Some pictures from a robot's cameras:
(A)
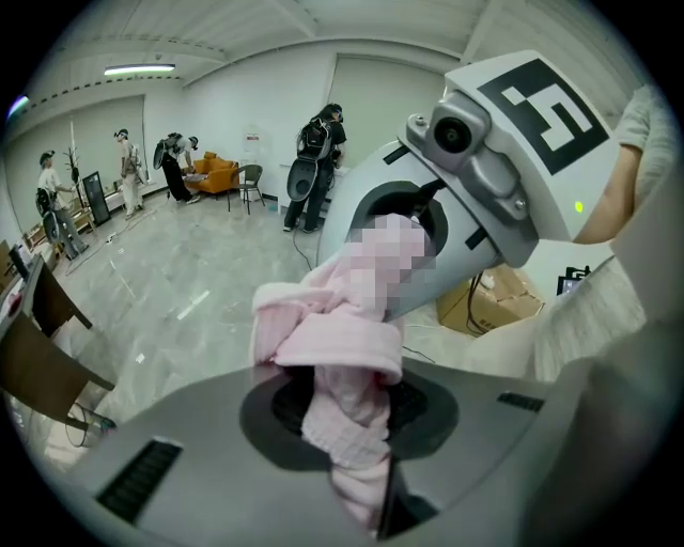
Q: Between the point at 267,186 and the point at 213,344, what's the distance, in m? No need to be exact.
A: 2.8m
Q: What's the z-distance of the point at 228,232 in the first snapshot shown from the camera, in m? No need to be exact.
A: 1.7m
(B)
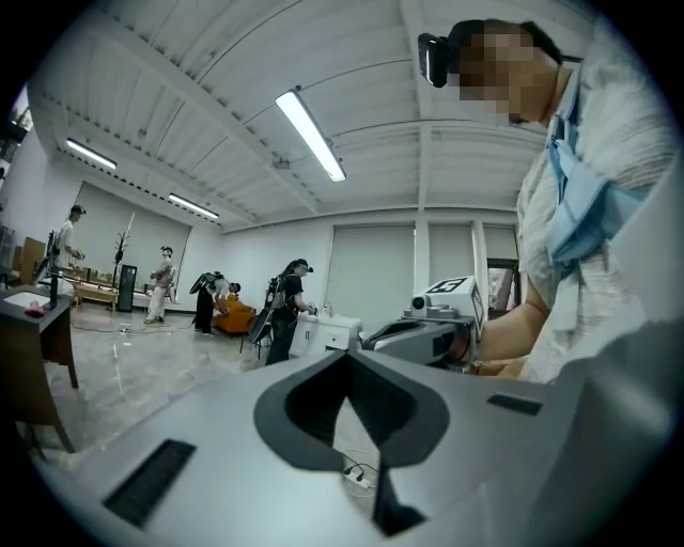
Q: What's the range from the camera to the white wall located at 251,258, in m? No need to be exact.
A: 3.7m
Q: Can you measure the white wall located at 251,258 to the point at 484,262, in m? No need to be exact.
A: 4.8m
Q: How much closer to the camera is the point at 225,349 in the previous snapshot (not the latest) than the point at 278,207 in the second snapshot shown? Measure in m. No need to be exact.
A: 2.5m
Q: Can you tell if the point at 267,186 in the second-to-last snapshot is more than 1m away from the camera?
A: Yes
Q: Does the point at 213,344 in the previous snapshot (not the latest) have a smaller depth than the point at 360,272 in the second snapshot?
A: Yes
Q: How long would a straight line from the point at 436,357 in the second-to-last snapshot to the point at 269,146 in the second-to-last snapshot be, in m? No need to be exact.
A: 3.6m
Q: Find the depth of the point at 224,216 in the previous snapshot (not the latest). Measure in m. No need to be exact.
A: 2.0m
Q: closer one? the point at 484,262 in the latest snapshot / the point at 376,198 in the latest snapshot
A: The point at 484,262 in the latest snapshot
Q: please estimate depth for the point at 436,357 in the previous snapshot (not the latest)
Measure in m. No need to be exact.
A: 1.1m
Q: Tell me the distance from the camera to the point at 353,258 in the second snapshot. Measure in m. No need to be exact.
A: 3.0m
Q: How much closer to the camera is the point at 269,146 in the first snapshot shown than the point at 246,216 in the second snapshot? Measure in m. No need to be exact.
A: 1.3m
